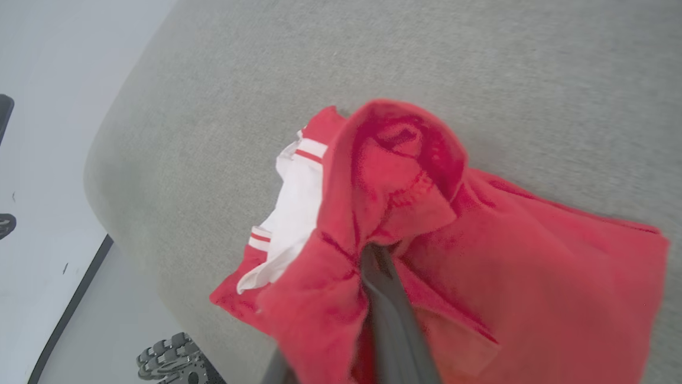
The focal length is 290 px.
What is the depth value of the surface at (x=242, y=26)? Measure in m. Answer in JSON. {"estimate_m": 0.344}
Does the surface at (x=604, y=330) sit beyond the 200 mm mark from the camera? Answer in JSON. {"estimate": false}
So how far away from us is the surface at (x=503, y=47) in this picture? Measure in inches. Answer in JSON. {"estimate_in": 7.7}
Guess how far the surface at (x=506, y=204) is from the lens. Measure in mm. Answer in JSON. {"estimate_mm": 143}
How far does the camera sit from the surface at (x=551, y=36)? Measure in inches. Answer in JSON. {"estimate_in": 7.3}
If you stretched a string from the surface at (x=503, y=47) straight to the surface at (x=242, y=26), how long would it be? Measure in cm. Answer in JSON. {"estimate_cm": 29.2}
